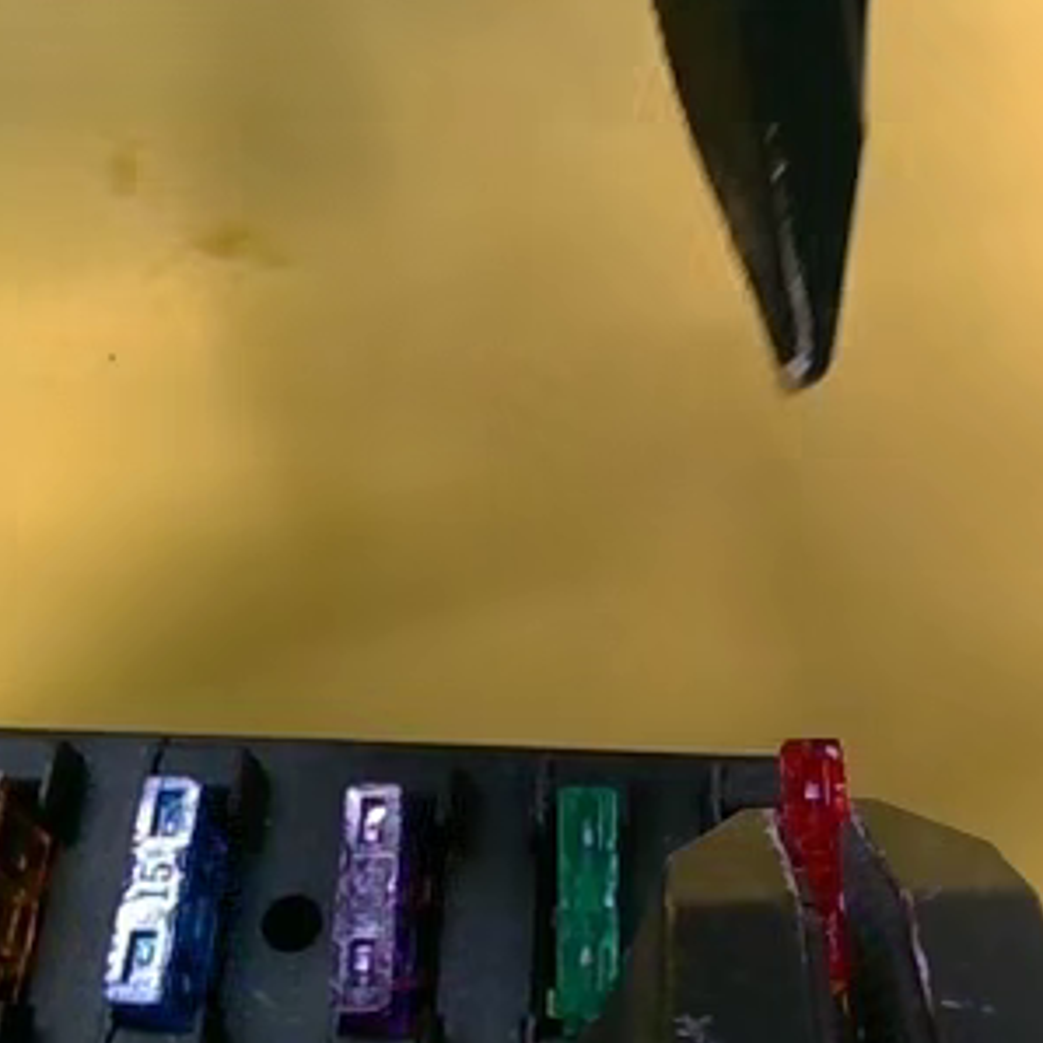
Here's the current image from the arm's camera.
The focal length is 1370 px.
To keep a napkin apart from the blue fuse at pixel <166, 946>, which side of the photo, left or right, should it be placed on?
Right.
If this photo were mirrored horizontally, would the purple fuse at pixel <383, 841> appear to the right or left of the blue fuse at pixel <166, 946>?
Left.
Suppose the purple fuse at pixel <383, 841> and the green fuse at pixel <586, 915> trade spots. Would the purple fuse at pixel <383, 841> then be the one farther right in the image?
Yes.
